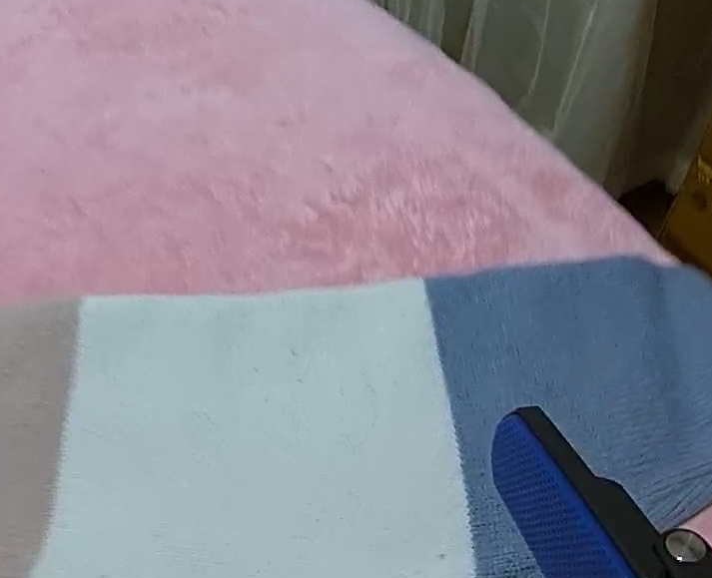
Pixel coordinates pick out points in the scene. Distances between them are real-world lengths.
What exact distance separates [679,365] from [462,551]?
12.6 centimetres

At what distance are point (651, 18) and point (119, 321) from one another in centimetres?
79.6

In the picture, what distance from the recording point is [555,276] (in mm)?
268

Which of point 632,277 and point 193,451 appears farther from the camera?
point 632,277

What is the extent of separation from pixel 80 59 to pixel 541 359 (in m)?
0.346

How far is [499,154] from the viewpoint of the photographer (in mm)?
330

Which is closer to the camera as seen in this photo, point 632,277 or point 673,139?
point 632,277

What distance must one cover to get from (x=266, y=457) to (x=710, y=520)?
0.572ft

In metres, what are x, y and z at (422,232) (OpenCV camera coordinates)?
(0.031, -0.026, 0.286)

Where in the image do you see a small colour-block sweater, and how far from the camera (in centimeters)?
(253, 460), 21.0 centimeters

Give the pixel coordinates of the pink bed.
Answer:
(53, 81)

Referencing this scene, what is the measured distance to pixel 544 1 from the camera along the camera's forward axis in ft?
2.742

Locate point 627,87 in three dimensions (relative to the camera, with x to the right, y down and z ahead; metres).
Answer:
(0.408, -0.277, 0.805)

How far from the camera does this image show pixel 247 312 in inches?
10.05

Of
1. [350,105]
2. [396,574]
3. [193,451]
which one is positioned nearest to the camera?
[396,574]

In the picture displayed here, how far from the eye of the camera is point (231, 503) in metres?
0.198

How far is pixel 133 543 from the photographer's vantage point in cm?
18.3

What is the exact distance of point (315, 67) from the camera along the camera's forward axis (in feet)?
1.216

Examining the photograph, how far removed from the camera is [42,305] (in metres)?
0.247
